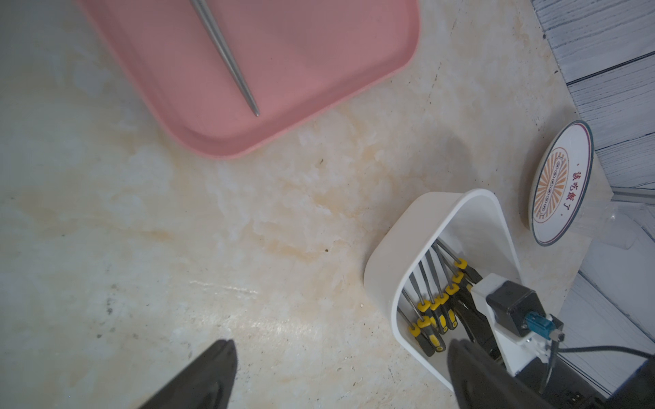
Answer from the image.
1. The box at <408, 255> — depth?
It's roughly 0.191 meters from the lens.
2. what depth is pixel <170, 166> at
Estimated at 0.152 meters.
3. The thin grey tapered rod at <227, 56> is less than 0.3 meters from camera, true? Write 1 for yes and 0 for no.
1
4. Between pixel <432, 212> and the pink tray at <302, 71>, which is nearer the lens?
The pink tray at <302, 71> is nearer.
